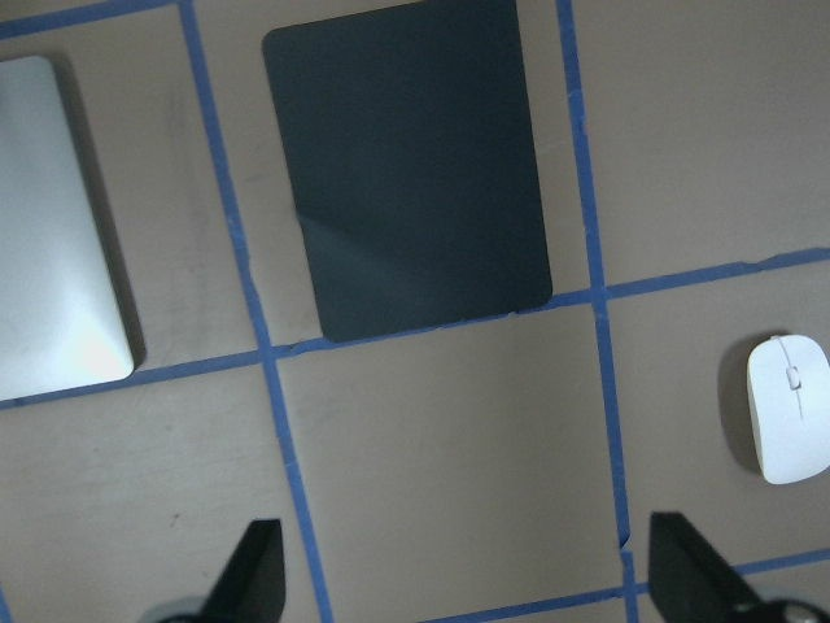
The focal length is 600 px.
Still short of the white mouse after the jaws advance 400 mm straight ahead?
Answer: No
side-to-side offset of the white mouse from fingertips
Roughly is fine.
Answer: 246 mm to the right
